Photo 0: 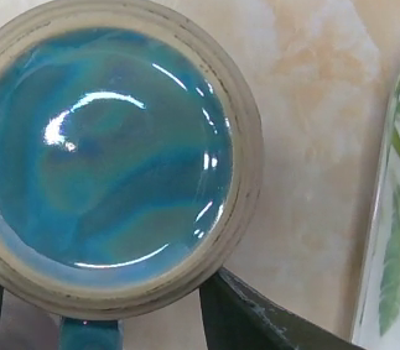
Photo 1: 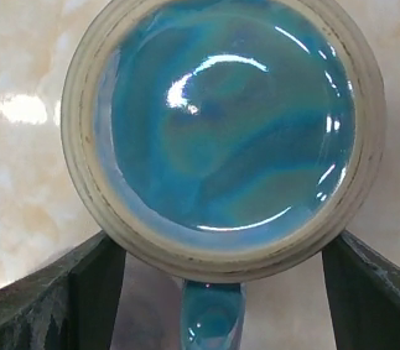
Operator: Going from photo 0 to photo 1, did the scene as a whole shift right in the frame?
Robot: yes
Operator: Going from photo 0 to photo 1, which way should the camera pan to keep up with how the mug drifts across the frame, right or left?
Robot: right
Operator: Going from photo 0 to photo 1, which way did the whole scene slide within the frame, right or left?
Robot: right
